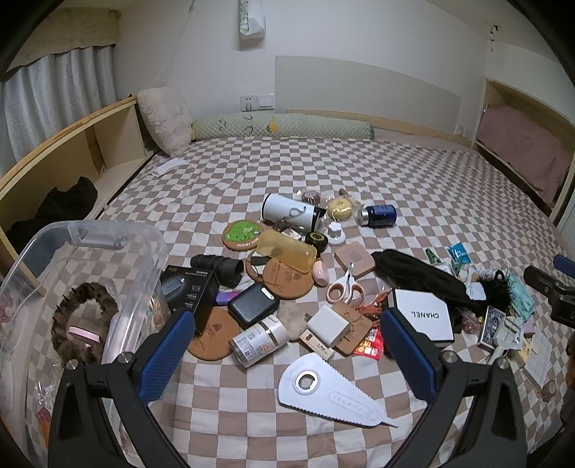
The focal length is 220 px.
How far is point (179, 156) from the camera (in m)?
0.786
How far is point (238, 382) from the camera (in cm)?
26.9
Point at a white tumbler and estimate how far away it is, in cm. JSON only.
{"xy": [291, 212], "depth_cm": 46.2}
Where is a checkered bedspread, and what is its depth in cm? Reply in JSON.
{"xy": [323, 169], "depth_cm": 72.3}
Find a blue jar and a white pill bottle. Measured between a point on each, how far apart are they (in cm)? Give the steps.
Blue jar: at (377, 215), depth ≈ 48.2 cm
White pill bottle: at (259, 340), depth ≈ 28.3 cm
Gap across the image ≈ 32.4 cm
Depth gap = 48.2 - 28.3 = 19.9 cm
Total distance = √(gap across the image² + depth gap²) = √(32.4² + 19.9²) = 38.0 cm
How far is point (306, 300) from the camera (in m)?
0.381
